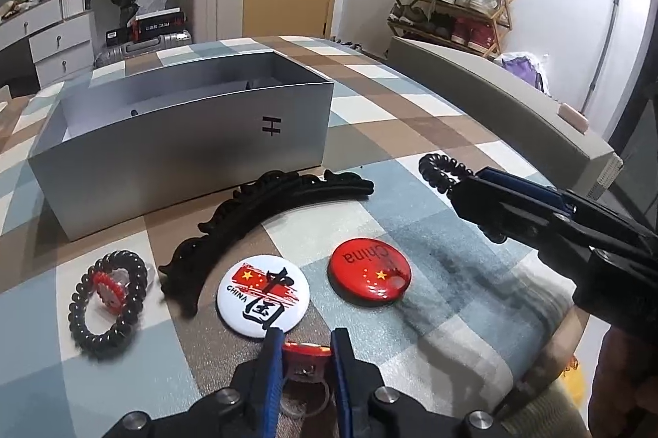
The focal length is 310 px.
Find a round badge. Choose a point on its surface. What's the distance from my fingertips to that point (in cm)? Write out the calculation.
Where the fingertips would meet: pixel (306, 342), depth ~ 13.1 cm
Round badge: pixel (262, 291), depth ~ 13.7 cm
Ahead = object depth - fingertip depth = 13.7 - 13.1 = 0.6 cm
Right of the fingertips ~ -2.0 cm
Down from the fingertips ~ -2.2 cm
Distance = sqrt(ahead**2 + right**2 + down**2) = sqrt(0.6**2 + (-2.0)**2 + (-2.2)**2) = 3.0 cm
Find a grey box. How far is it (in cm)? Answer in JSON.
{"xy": [121, 150], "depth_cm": 13.1}
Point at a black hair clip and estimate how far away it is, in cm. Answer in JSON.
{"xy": [276, 192], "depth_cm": 15.8}
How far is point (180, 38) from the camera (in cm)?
103.5
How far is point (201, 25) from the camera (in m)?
1.169
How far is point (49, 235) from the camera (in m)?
0.151
